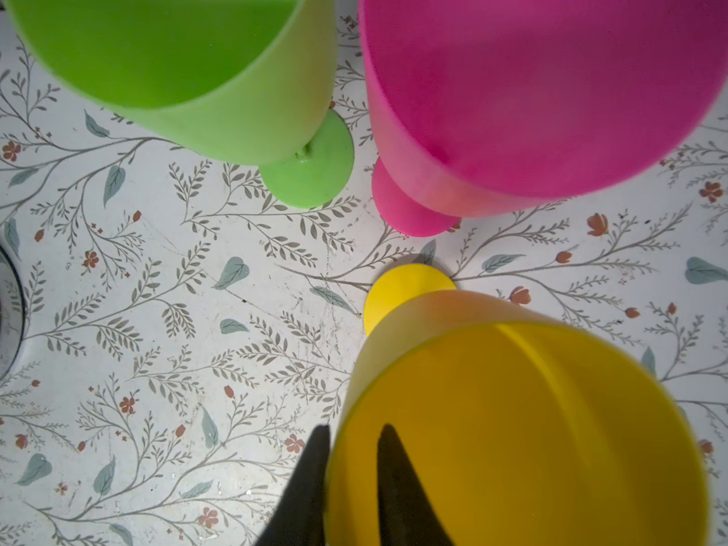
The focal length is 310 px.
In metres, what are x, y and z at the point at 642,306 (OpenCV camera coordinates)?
(0.203, 0.022, 0.234)

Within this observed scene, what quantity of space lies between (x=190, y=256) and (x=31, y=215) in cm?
13.9

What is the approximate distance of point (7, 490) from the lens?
25.2cm

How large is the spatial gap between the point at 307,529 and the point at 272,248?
0.201 m

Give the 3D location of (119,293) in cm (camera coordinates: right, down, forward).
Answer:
(-19.7, 1.5, 24.4)

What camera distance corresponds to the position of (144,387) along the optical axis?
24.6 cm

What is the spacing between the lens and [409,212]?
0.233 m

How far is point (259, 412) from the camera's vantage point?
244 mm

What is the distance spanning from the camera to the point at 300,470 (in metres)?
0.074

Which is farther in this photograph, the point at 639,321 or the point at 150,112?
the point at 639,321

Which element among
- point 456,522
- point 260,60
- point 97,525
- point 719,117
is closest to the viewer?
point 260,60

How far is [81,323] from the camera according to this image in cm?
24.5

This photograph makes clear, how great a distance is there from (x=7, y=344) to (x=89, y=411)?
0.266ft

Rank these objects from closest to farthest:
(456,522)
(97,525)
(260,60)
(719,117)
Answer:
(260,60), (456,522), (719,117), (97,525)

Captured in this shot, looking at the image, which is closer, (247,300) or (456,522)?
(456,522)

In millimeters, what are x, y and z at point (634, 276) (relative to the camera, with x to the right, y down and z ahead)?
(198, 2, 233)

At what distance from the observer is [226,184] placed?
0.782 ft

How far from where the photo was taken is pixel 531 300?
0.773ft

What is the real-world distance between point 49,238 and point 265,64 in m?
0.291

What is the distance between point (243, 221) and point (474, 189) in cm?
21.0

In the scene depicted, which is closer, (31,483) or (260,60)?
(260,60)

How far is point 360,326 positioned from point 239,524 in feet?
0.581

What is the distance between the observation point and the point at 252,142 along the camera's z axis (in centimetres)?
9.8
